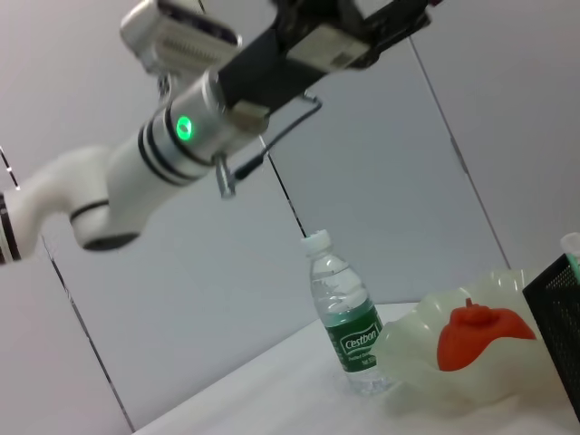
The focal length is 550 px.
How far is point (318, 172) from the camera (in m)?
0.909
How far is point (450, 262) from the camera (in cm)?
75.3
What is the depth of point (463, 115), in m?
0.644
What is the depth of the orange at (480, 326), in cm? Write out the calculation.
Real size ≈ 7.4 cm
Opposite edges: (438, 344), (515, 312)
Size in the image = sqrt((515 - 438)^2 + (344 - 312)^2) = 83 px
Distance = focal length * real size / size in the image = 550 * 7.4 / 83 = 49.0 cm
